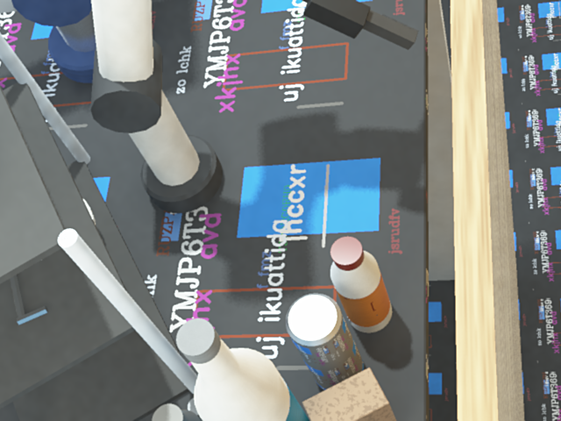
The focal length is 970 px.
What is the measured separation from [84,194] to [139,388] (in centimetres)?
27.7

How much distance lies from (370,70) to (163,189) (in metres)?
0.29

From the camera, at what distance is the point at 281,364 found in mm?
1030

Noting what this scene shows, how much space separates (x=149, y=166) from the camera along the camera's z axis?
112.8 cm

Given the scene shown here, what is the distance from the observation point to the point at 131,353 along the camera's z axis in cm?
107.0

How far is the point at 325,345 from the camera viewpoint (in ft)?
2.93

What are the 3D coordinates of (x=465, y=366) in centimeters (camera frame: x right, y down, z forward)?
(9.7, 8.2, 51.5)

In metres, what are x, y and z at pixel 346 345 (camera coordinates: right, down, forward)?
(0.063, 0.127, 0.925)

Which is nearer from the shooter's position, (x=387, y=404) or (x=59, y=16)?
(x=387, y=404)

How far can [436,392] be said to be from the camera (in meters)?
1.95

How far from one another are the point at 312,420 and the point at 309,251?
240 mm

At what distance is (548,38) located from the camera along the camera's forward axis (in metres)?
2.32

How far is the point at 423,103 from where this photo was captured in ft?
3.79

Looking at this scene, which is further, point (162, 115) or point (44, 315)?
point (162, 115)

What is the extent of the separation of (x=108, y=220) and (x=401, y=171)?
35.4cm

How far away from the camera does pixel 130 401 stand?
104.1cm

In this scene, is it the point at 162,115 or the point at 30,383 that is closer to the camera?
the point at 30,383
